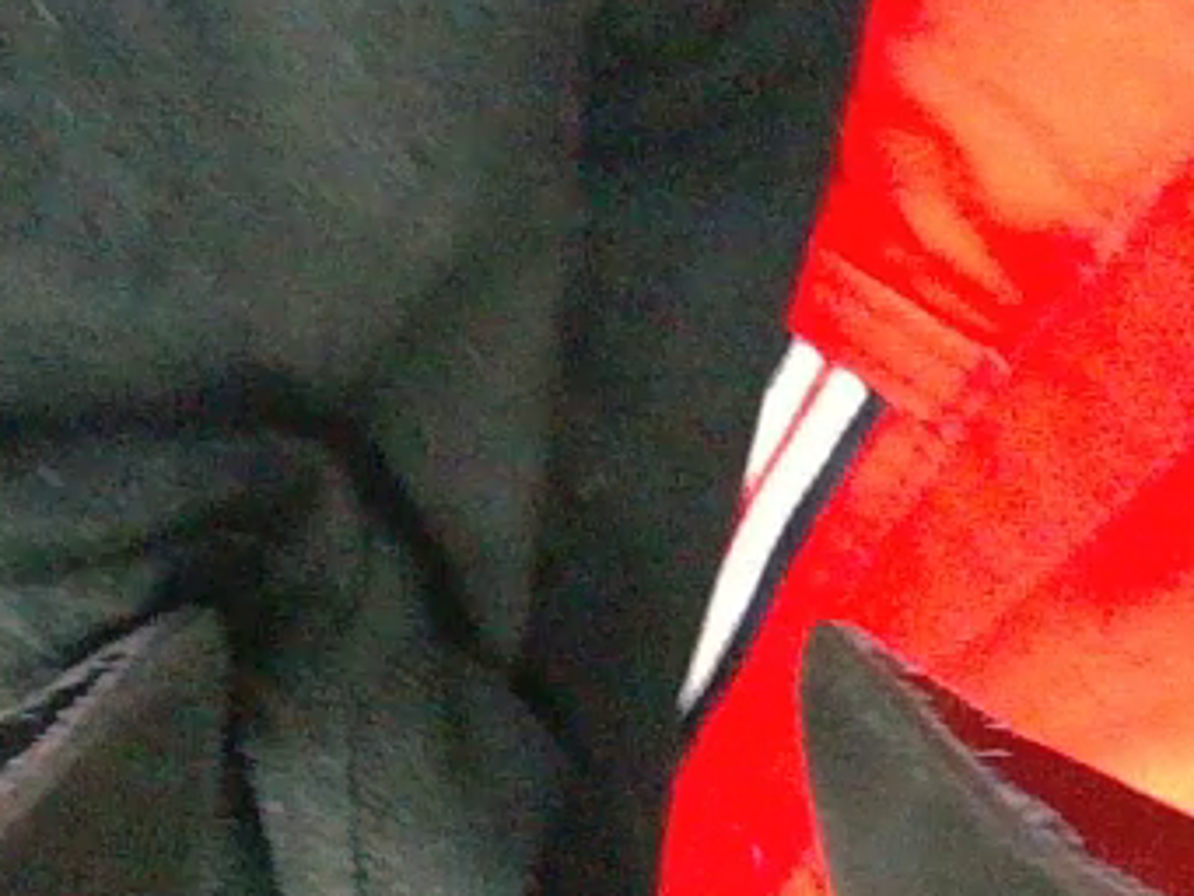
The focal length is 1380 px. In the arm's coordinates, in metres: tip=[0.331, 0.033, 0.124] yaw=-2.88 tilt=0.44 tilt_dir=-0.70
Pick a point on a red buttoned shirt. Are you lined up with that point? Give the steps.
Red buttoned shirt: pixel (1139, 71)
Where the gripper would land: (510, 640)
Error right in the image ≈ 0.060 m
Error up in the image ≈ 0.054 m
Image right, in the arm's axes = (cos(yaw), sin(yaw)) = (cos(-2.88), sin(-2.88)) = (-0.966, -0.259)
Image up, in the arm's axes = (-sin(yaw), cos(yaw)) = (0.259, -0.966)
Move = error right * image right + error up * image up = 0.060 * (-0.966, -0.259) + 0.054 * (0.259, -0.966) = (-0.044, -0.068) m
Target = tip + move = (0.331, 0.033) + (-0.044, -0.068) = (0.287, -0.035) m
Distance to move = sqrt((-0.044)^2 + (-0.068)^2) = 0.081 m
Lined up (within 0.02 m)? 0.081 >= 0.02, so no
